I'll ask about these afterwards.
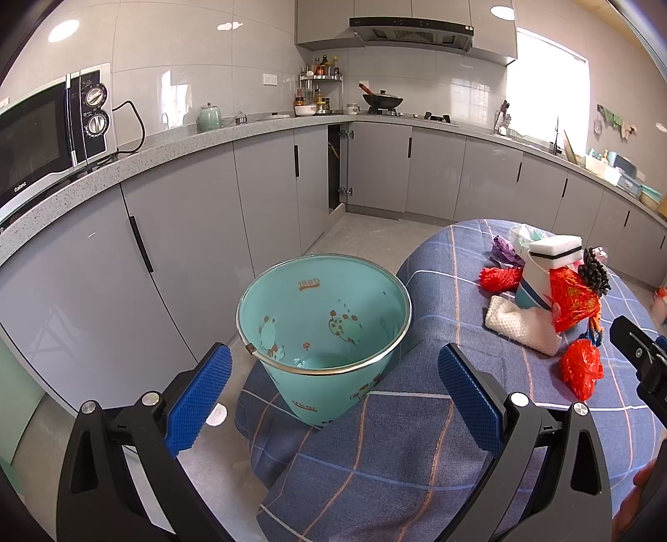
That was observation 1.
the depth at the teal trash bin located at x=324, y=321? 47.1 cm
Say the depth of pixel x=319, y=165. 128.4 cm
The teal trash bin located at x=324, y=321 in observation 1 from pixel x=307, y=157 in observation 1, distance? 93.1 cm
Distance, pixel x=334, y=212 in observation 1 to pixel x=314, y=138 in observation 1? 70.3 cm
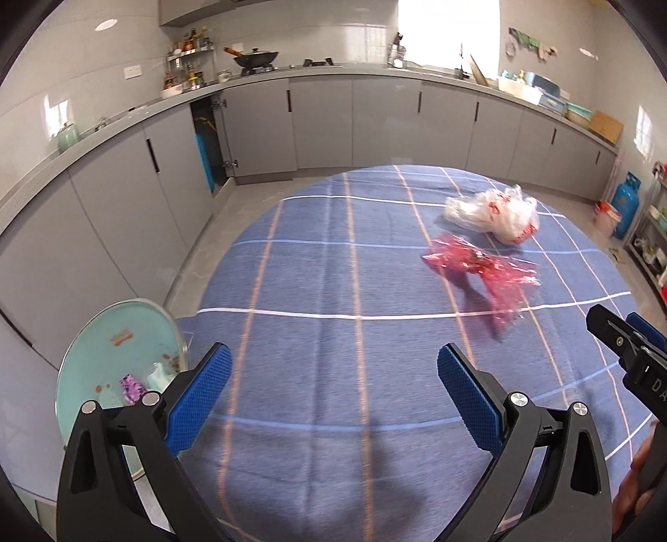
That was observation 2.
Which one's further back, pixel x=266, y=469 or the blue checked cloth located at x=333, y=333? The blue checked cloth located at x=333, y=333
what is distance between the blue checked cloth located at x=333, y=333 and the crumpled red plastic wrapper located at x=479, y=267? 14.4 cm
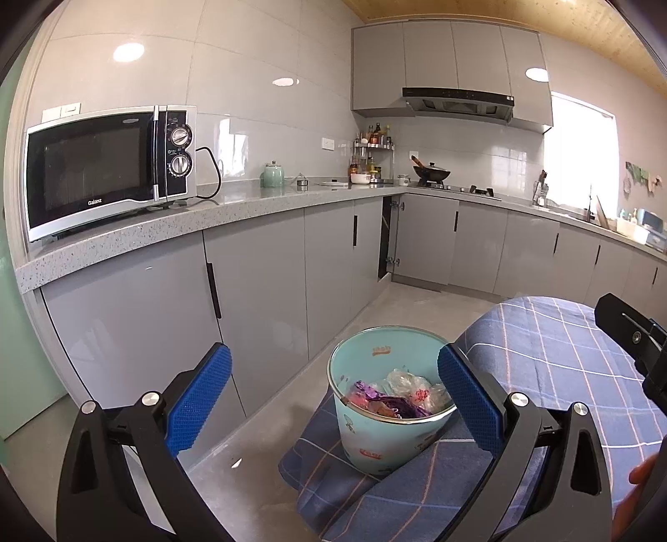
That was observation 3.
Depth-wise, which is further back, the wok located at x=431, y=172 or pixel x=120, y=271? The wok located at x=431, y=172
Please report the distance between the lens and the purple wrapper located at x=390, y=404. 36.8 cm
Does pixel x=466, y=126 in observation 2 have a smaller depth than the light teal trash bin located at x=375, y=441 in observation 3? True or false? False
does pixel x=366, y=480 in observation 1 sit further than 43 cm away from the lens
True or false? False
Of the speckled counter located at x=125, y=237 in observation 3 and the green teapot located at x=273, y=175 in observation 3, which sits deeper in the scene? The green teapot
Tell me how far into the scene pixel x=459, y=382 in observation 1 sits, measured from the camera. 8.3 cm
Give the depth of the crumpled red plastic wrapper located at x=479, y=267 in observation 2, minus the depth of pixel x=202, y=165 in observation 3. -80.3 cm
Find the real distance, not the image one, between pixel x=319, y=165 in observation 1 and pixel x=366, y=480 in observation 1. 134.7 cm
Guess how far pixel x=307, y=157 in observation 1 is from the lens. 113.7 cm
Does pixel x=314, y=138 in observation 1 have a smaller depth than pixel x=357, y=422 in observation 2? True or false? False
